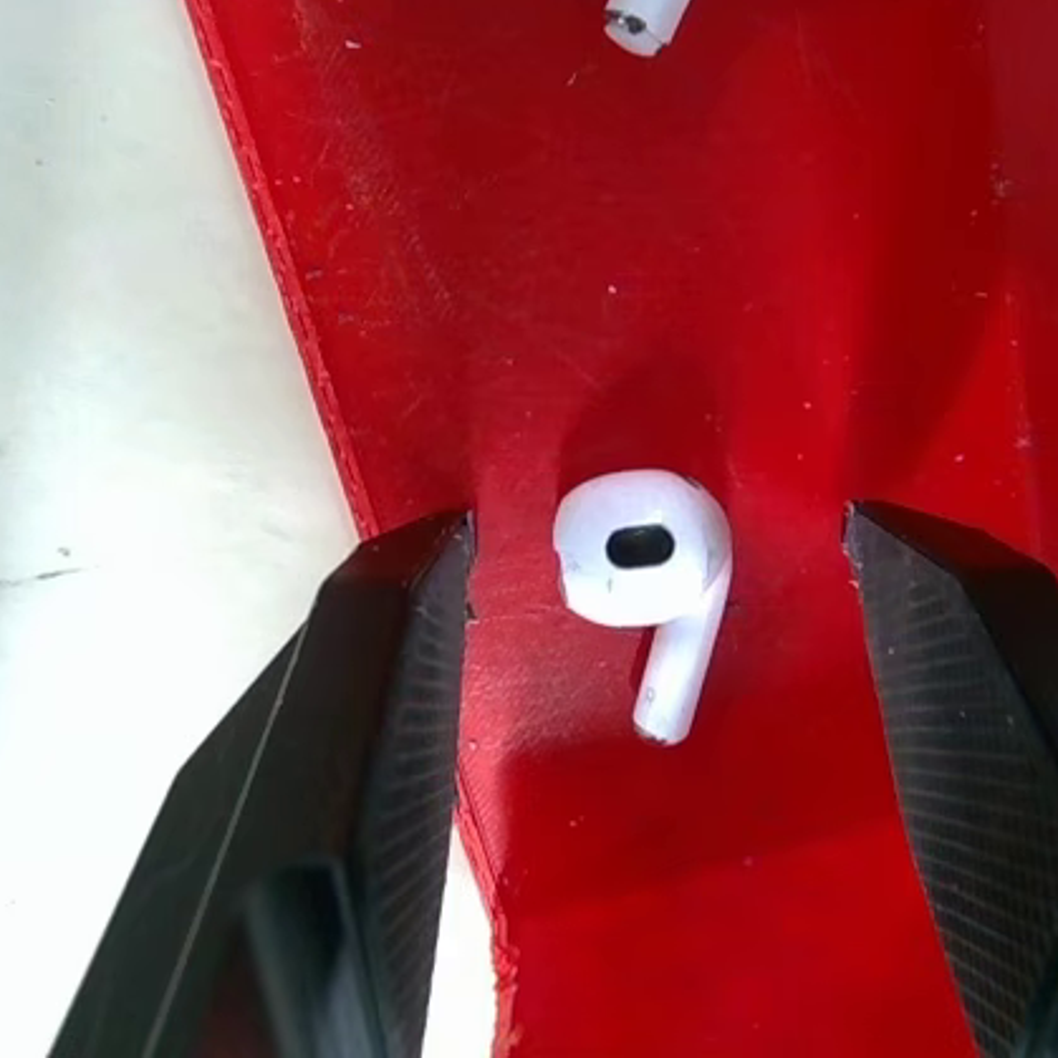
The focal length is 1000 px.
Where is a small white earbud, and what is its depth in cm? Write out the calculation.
Pixel: (640, 539)
Edges: (631, 473), (675, 740)
Size in the image = sqrt((675 - 631)^2 + (740 - 473)^2) = 271 px
True size: about 3.2 cm
Distance = focal length * true size / size in the image = 1000 * 3.2 / 271 = 11.8 cm
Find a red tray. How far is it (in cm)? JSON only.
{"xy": [892, 238], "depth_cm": 11.4}
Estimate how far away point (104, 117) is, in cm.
10.7
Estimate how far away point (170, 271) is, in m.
0.112
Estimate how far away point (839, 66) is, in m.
0.107
